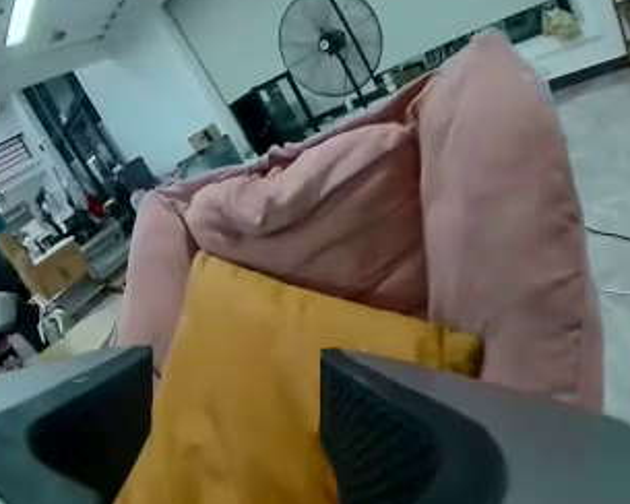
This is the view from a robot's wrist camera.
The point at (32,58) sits 90.7 inches from the camera.
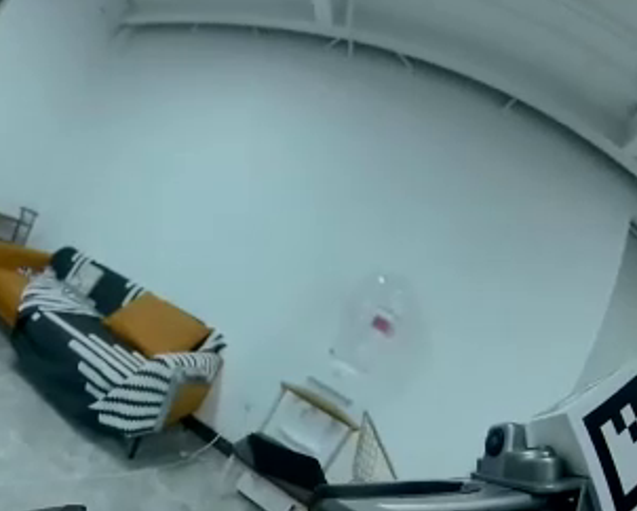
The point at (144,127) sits 89.3 inches from the camera.
